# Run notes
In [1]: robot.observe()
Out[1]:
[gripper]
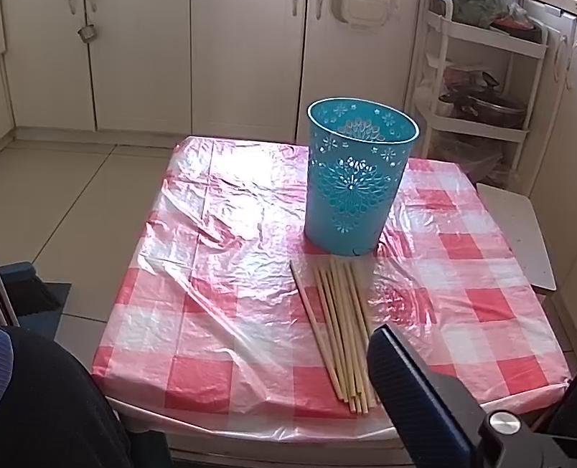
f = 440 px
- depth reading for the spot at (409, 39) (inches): 51.9
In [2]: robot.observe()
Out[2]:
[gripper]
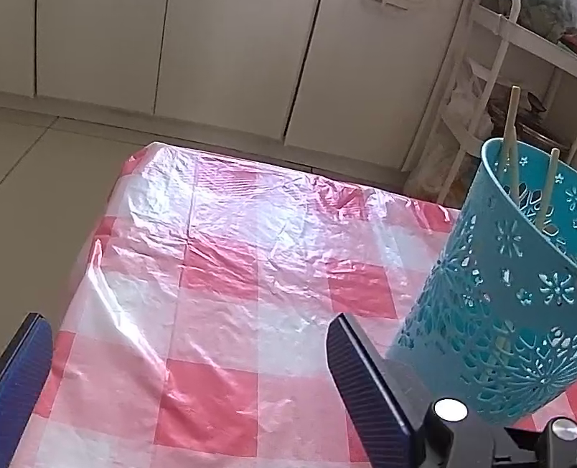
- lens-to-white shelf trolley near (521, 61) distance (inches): 40.6
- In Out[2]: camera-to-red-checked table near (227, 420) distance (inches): 8.9
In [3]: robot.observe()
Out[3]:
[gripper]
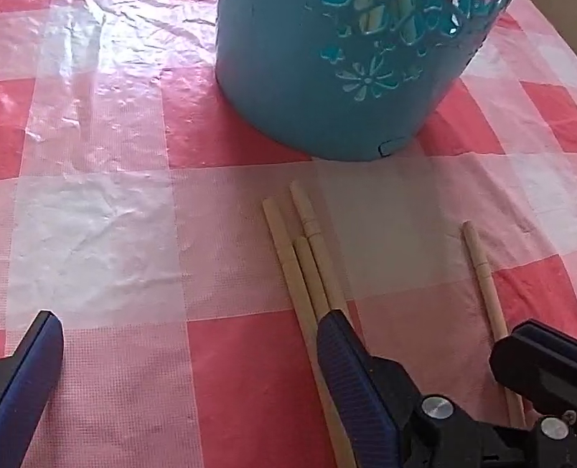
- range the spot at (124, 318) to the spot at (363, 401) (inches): 2.9
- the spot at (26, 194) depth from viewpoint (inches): 5.2
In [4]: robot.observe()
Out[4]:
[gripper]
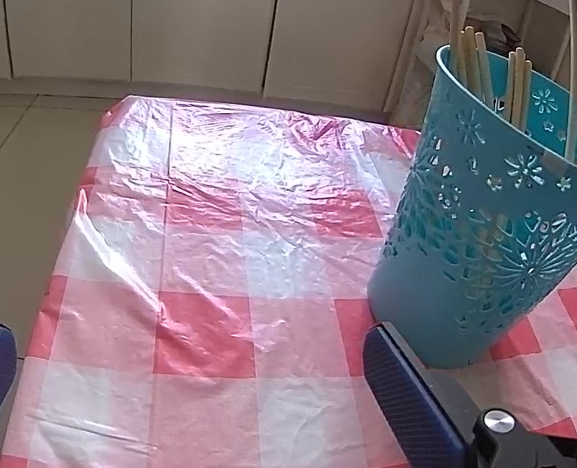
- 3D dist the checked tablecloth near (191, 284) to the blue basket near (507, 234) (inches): 7.1
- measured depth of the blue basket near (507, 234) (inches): 7.1
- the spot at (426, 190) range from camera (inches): 8.5
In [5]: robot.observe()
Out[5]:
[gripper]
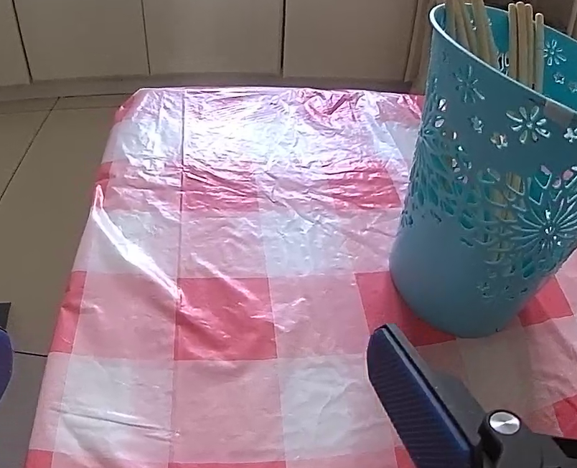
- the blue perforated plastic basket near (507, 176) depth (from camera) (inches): 6.6
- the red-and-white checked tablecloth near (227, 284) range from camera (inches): 10.3
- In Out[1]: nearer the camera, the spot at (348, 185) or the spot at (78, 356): spot at (348, 185)
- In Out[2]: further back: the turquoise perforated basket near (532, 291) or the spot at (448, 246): spot at (448, 246)
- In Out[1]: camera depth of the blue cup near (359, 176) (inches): 18.5
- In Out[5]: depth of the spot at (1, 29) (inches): 37.1
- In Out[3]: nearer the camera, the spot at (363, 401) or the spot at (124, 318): spot at (363, 401)
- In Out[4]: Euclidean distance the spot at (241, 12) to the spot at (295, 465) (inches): 42.5
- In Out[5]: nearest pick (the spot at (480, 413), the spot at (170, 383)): spot at (480, 413)
